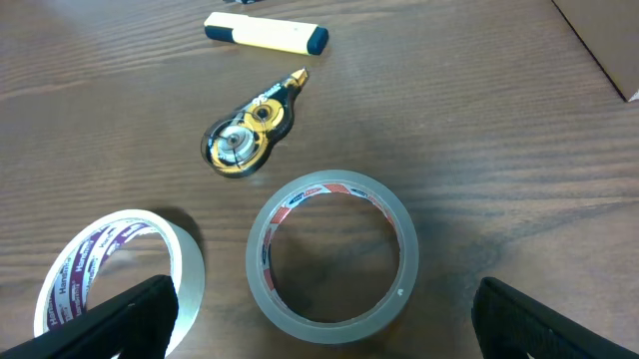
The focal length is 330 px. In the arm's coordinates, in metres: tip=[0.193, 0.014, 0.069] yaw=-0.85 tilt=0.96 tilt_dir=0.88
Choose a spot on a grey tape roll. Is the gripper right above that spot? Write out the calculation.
Grey tape roll: at (349, 182)
Where the gripper would land: (351, 317)
Offset right in the image ≈ 0.002 m
Offset up in the image ≈ 0.073 m
Image right, in the arm's axes = (cos(yaw), sin(yaw)) = (cos(-0.85), sin(-0.85)) = (0.660, -0.751)
Image up, in the arm's axes = (-sin(yaw), cos(yaw)) = (0.751, 0.660)
Move = offset right * image right + offset up * image up = 0.002 * (0.660, -0.751) + 0.073 * (0.751, 0.660) = (0.056, 0.047) m
Target = tip + move = (0.193, 0.014) + (0.056, 0.047) = (0.249, 0.061) m
Distance to move = sqrt(0.056^2 + 0.047^2) = 0.073 m
Lined up (within 0.02 m)? 0.073 >= 0.02, so no
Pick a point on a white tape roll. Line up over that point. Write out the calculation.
White tape roll: at (121, 225)
Where the gripper would land: (351, 317)
Offset right in the image ≈ -0.143 m
Offset up in the image ≈ 0.054 m
Image right, in the arm's axes = (cos(yaw), sin(yaw)) = (cos(-0.85), sin(-0.85)) = (0.660, -0.751)
Image up, in the arm's axes = (-sin(yaw), cos(yaw)) = (0.751, 0.660)
Move = offset right * image right + offset up * image up = -0.143 * (0.660, -0.751) + 0.054 * (0.751, 0.660) = (-0.054, 0.143) m
Target = tip + move = (0.193, 0.014) + (-0.054, 0.143) = (0.139, 0.157) m
Distance to move = sqrt((-0.054)^2 + 0.143^2) = 0.153 m
Lined up before the move (within 0.02 m)? 0.153 >= 0.02, so no
